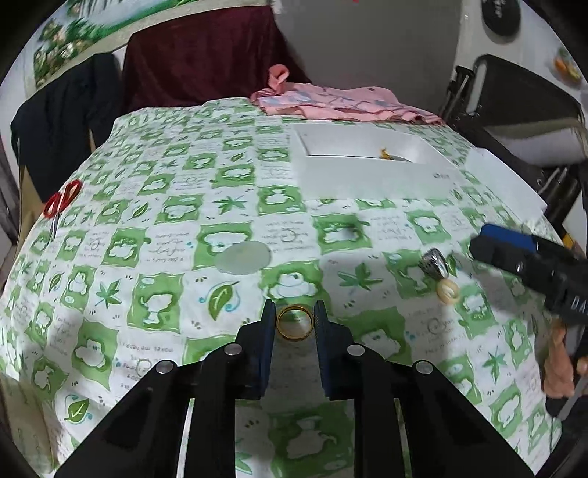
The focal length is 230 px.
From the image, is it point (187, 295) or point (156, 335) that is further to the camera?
point (187, 295)

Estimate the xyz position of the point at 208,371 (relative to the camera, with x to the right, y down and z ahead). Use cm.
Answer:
(-3.0, 4.1, 6.5)

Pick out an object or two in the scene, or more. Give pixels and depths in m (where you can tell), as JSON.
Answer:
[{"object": "pale jade disc", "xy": [244, 258], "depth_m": 0.156}, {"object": "green-and-white tablecloth", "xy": [165, 221], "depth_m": 0.178}, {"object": "gold ring", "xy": [294, 324]}, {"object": "cream ring", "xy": [447, 291]}, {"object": "silver ring", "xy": [434, 262]}]

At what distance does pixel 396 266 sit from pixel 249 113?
1.293ft

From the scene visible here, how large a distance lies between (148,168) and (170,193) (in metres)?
0.09

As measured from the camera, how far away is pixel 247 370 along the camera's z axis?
0.234ft

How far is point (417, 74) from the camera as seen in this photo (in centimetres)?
59.6

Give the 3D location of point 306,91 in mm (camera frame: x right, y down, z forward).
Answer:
(35, -490, 571)

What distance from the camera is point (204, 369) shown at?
66 mm

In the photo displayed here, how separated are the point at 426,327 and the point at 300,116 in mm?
399

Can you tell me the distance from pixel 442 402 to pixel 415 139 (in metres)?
0.32

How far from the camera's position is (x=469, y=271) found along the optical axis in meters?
0.16

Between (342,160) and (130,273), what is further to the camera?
(342,160)

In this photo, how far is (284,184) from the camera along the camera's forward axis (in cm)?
22.1

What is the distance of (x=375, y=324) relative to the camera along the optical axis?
128 millimetres

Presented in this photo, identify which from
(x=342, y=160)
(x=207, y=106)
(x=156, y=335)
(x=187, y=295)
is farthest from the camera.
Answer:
(x=207, y=106)

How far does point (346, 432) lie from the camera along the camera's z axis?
3.35 inches

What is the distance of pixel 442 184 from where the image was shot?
0.21 m
